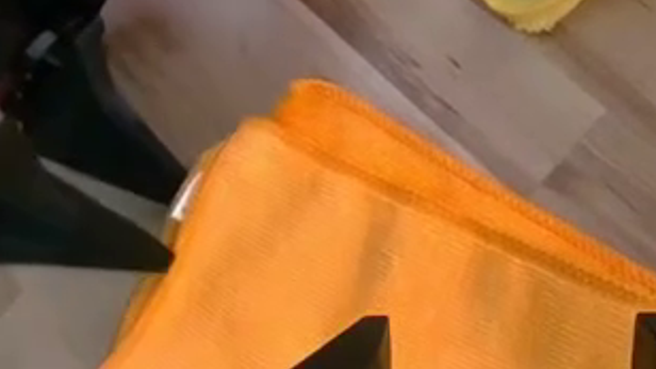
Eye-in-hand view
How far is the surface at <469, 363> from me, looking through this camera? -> 0.218 metres.
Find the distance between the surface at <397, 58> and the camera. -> 0.272 metres.
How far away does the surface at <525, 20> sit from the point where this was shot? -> 0.243 metres.
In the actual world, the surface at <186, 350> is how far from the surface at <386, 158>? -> 0.099 metres.
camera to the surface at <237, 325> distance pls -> 0.251 metres.
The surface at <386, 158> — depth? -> 0.251 metres.
